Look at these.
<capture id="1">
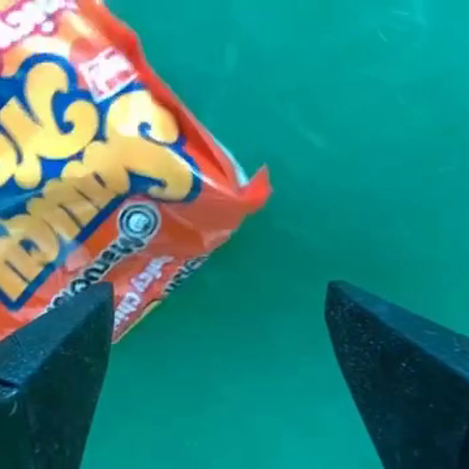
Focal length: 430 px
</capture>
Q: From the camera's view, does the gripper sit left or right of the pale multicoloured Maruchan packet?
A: right
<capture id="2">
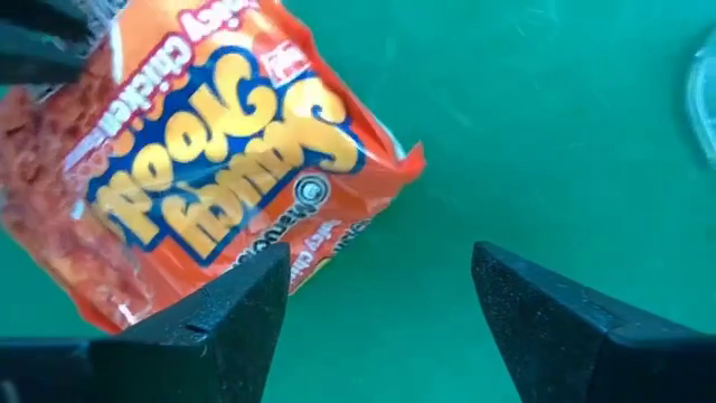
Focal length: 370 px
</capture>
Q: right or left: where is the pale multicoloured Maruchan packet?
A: left
